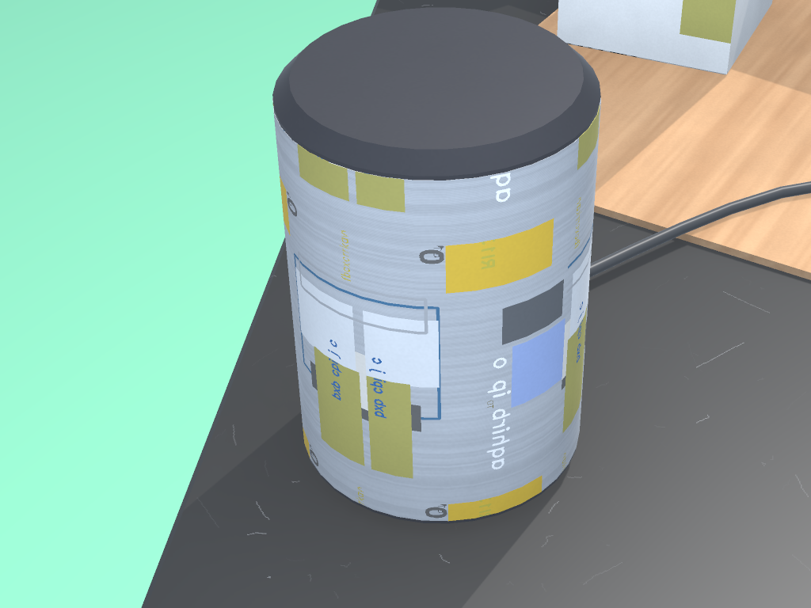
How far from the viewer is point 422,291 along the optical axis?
1.034 feet

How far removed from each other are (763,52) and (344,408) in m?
0.284

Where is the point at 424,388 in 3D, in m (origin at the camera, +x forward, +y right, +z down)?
(0.332, 0.004, 0.019)

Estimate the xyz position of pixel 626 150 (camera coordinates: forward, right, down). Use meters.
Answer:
(0.499, 0.077, -0.053)

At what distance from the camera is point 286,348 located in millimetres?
422

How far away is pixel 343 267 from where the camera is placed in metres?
0.319

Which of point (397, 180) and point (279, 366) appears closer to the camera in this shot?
point (397, 180)

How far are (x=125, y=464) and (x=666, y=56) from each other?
81.9cm

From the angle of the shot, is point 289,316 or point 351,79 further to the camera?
point 289,316

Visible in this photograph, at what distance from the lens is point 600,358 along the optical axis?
0.415 metres

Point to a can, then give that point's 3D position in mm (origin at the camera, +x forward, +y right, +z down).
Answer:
[439,256], at (309, 7, -10)

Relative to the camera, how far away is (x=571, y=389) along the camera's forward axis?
0.357m

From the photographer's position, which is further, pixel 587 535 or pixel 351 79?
pixel 587 535

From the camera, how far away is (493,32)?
33.8cm

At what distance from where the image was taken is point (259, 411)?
0.400 meters

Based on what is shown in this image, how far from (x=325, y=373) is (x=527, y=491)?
6.1cm

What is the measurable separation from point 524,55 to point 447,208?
0.163ft

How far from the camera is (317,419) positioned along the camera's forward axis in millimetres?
360
